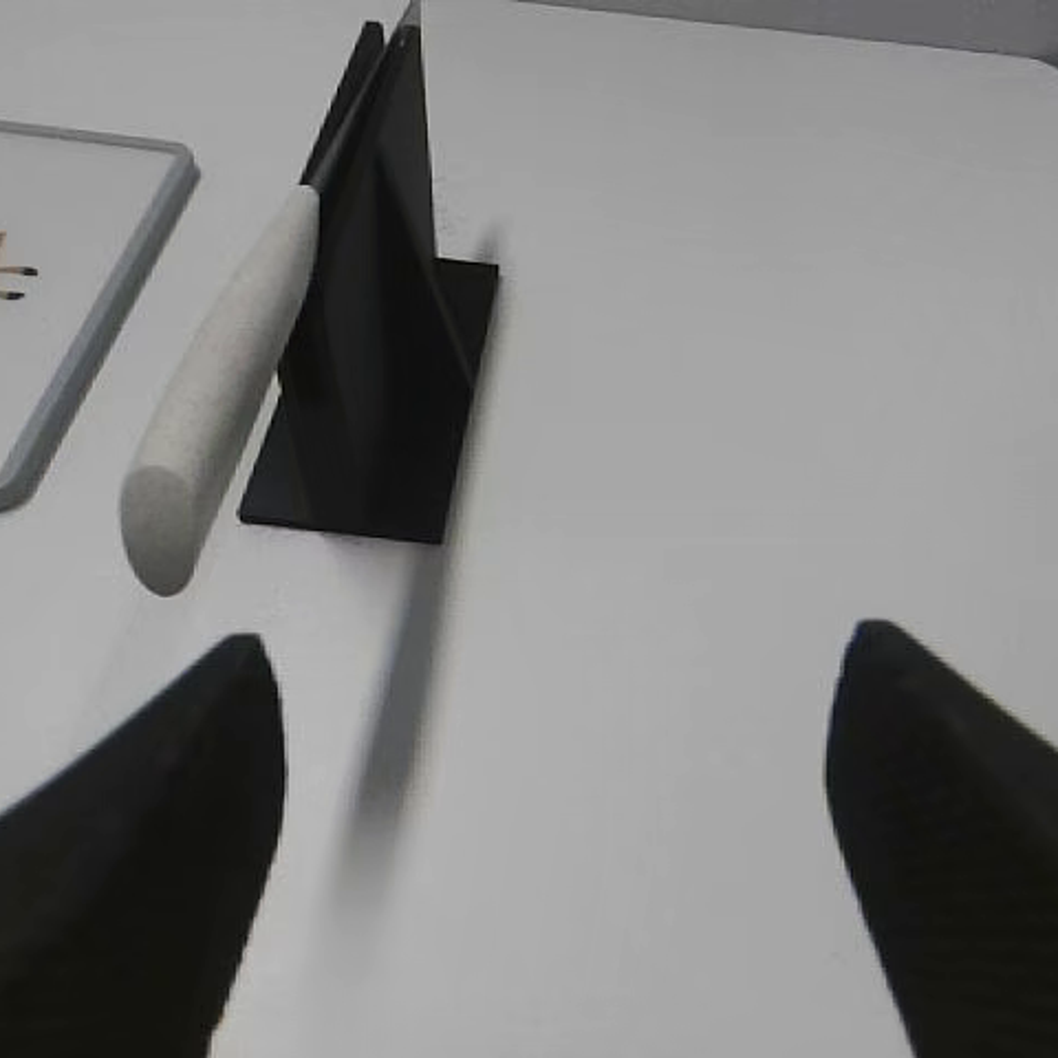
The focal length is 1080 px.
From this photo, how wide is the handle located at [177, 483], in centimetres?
Roughly 2.3 centimetres

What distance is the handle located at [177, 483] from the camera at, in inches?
Roughly 9.7 inches

